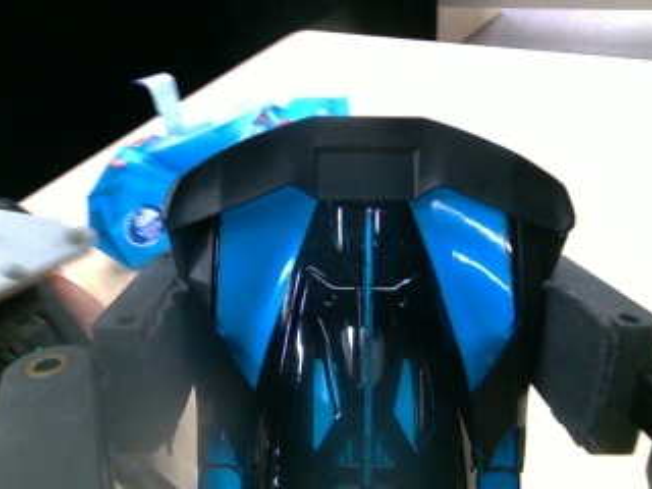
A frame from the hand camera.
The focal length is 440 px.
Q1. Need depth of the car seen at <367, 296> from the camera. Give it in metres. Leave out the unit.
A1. 0.076

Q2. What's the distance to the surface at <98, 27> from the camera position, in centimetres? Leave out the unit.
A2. 74.6

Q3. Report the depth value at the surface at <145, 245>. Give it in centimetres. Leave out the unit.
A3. 32.7

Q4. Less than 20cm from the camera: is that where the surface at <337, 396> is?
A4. yes

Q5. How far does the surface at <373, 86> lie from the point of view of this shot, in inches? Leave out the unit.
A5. 17.9

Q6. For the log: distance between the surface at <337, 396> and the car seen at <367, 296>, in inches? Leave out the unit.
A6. 0.7

